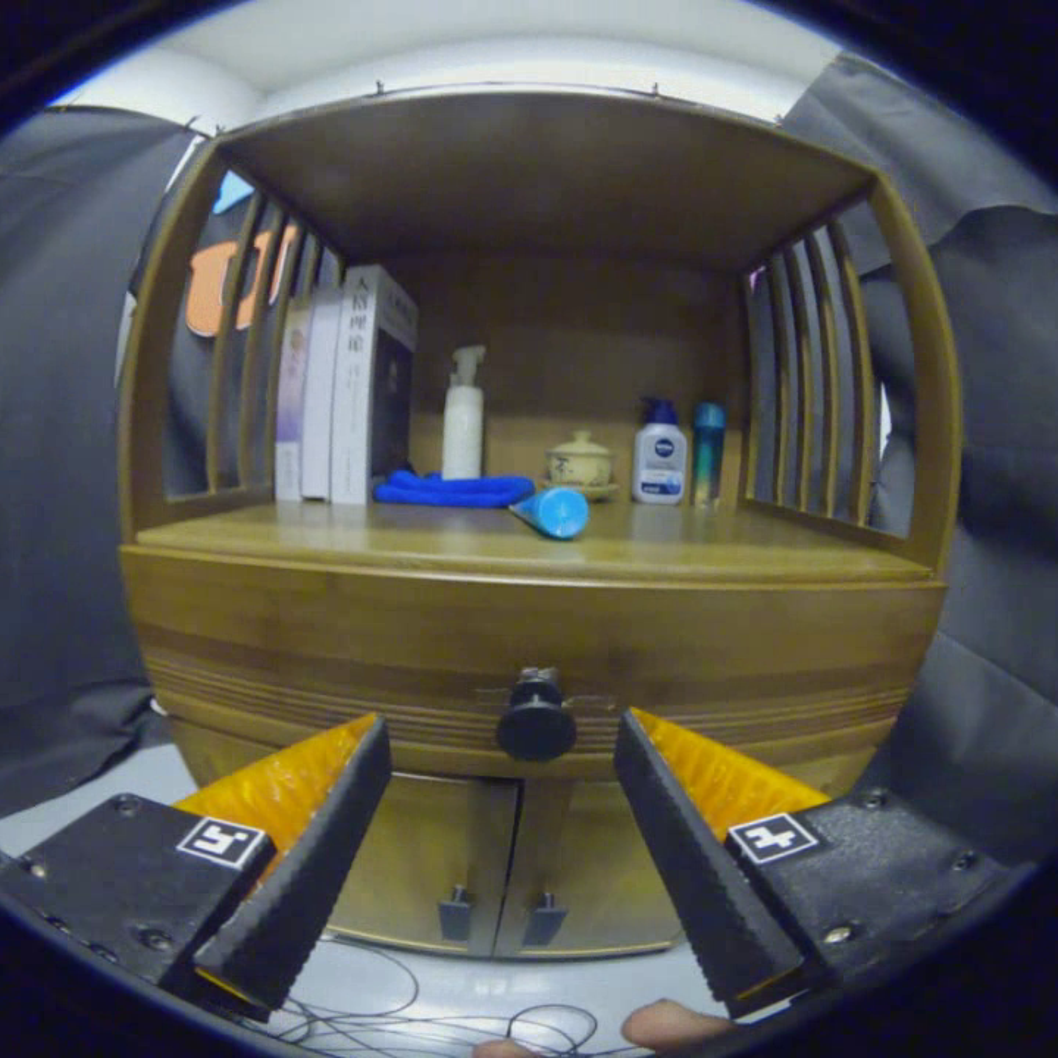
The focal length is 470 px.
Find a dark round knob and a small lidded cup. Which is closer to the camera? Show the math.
Dark round knob: at (535, 716), depth ≈ 17.2 cm
Small lidded cup: at (578, 463), depth ≈ 48.7 cm
Comparison: 17.2 < 48.7
Closer: dark round knob
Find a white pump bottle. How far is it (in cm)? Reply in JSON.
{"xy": [462, 416], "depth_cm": 51.8}
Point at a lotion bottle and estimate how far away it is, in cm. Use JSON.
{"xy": [660, 453], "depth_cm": 52.0}
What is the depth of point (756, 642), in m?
0.223
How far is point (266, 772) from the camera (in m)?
0.098
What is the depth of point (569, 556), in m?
0.246
